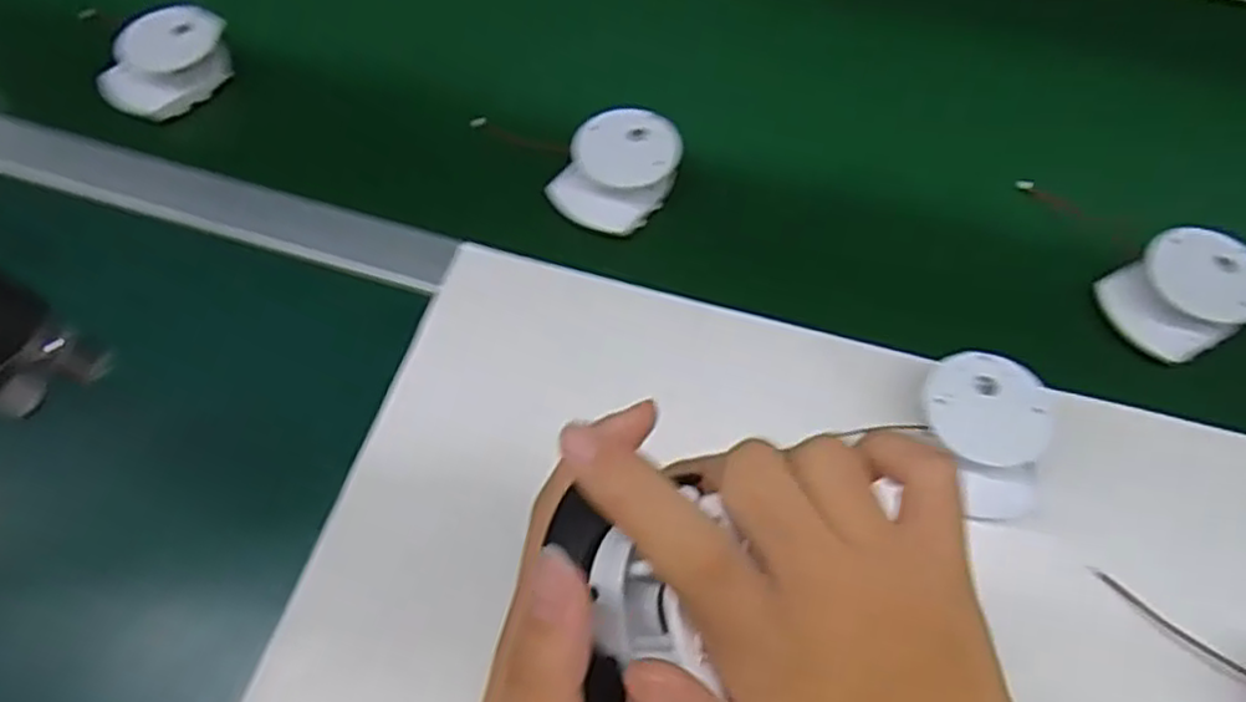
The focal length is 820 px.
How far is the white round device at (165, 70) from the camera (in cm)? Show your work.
Endpoints: (98, 75), (233, 75)
Real span ≈ 9.4 cm
Span in pixels = 233 - 98 = 135 px
Depth = focal length * real span / span in pixels = 820 * 9.4 / 135 = 57.1 cm
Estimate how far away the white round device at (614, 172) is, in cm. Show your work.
Endpoints: (650, 110), (586, 228)
Real span ≈ 8.6 cm
Span in pixels = sqrt((650 - 586)^2 + (228 - 110)^2) = 134 px
Depth = focal length * real span / span in pixels = 820 * 8.6 / 134 = 52.6 cm
